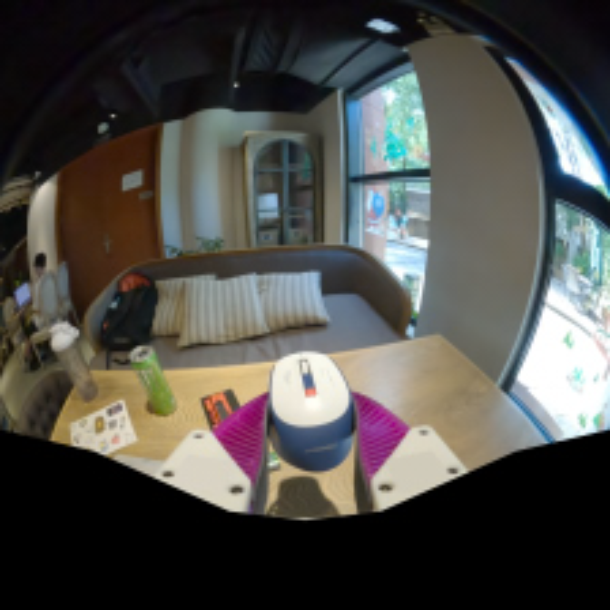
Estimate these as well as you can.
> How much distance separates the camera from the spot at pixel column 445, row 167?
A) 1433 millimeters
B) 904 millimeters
B
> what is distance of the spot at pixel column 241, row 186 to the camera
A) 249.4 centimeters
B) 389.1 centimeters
A
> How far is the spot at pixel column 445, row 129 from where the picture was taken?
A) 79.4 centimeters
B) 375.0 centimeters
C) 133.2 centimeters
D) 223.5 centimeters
A
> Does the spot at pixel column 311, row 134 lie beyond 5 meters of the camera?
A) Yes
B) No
B
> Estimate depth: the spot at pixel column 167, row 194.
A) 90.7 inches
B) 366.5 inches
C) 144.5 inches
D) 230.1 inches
A
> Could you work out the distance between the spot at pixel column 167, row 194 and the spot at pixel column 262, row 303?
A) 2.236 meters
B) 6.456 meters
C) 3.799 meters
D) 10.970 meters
A
